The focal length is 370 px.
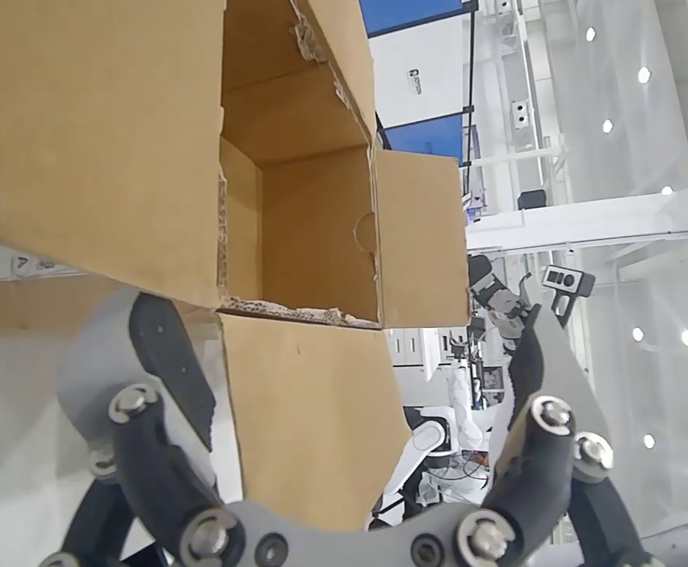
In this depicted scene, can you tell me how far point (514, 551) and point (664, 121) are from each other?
6.336 meters

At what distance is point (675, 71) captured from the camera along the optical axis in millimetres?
4307

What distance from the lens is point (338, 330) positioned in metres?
0.273

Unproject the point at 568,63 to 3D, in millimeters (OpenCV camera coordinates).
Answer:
(3531, -3488, 5668)

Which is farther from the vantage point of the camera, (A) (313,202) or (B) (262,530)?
(A) (313,202)

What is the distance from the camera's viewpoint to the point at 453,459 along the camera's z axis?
2.094m

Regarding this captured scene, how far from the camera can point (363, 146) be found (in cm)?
45.4

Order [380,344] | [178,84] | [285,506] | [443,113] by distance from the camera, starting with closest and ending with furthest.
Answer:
[178,84] → [285,506] → [380,344] → [443,113]

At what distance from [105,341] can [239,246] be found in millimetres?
362

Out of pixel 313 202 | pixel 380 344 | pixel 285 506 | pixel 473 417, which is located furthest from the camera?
pixel 473 417

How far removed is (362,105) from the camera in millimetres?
406

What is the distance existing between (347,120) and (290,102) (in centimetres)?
6.7

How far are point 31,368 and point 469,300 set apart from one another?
419mm

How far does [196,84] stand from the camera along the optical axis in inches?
5.36

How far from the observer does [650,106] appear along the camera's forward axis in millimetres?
4647

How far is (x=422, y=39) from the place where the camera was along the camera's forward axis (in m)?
2.983

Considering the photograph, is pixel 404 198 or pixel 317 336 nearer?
pixel 317 336

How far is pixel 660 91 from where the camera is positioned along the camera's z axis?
4439 millimetres

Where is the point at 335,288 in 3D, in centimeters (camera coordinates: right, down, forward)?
(-0.9, 0.5, 44.1)

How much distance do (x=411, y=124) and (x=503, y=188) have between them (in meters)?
2.781

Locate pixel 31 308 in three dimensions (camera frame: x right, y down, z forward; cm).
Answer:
(-16.8, 1.3, 19.5)

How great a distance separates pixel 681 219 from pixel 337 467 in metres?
5.768
